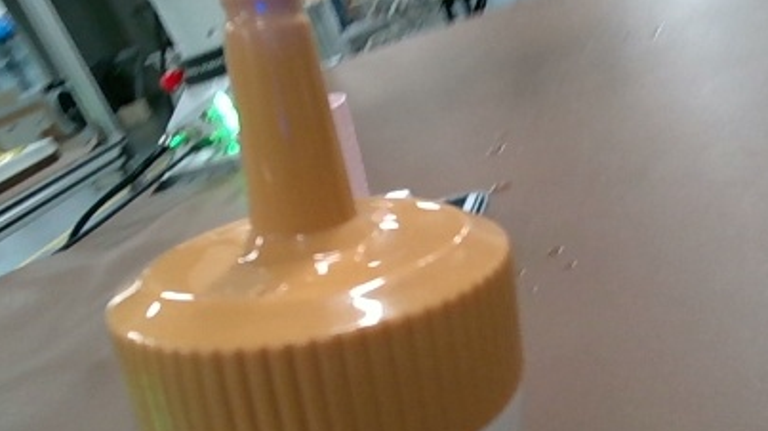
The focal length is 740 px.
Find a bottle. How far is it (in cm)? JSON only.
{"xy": [323, 351], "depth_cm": 7.2}
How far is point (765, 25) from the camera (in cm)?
74.5
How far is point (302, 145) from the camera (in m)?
0.09
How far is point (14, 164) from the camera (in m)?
1.83
